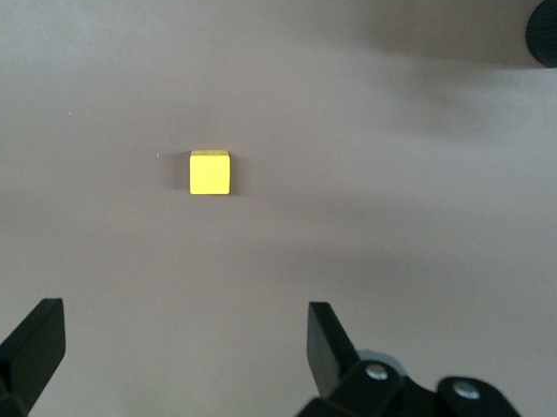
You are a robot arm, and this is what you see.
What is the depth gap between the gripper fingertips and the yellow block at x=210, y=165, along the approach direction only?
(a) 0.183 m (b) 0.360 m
b

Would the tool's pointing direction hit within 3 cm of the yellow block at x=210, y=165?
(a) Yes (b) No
a

